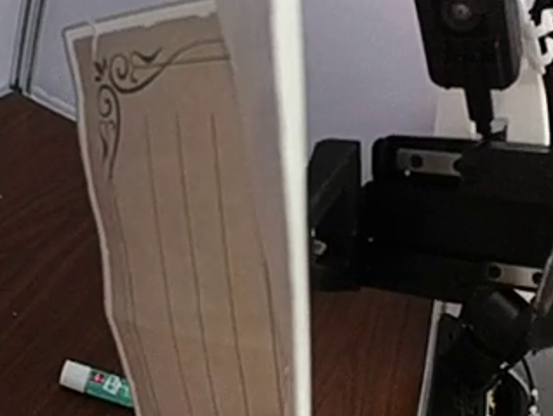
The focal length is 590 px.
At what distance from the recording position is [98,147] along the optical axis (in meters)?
0.171

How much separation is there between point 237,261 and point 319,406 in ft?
1.481

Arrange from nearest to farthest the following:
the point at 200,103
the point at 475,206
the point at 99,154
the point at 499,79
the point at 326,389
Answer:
1. the point at 200,103
2. the point at 99,154
3. the point at 499,79
4. the point at 475,206
5. the point at 326,389

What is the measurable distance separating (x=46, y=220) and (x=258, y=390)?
55.3 cm

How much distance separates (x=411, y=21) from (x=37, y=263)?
51.8 cm

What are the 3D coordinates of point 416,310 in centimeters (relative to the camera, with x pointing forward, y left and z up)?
(73.7, -18.0, -13.4)

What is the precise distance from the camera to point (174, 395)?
18.7 centimetres

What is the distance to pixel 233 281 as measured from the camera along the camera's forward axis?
0.153 metres

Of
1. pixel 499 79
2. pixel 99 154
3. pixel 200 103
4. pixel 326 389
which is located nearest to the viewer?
pixel 200 103

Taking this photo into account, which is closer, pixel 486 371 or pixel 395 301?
pixel 486 371

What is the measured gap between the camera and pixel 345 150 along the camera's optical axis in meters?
0.241

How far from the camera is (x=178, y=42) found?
0.469 ft

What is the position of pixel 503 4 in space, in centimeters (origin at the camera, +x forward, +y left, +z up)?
(18.8, -8.0, 7.1)

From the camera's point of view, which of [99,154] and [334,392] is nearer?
[99,154]

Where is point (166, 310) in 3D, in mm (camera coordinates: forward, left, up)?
(176, 34, -31)

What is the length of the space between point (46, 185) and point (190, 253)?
0.601 meters

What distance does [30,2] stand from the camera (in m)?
0.816

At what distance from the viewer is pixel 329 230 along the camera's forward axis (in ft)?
0.776

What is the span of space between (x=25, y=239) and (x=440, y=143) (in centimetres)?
51.1

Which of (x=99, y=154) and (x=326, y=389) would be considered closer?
(x=99, y=154)

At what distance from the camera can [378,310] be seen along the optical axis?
0.712 metres

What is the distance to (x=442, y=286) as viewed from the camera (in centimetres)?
24.0

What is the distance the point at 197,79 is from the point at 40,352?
0.442 m
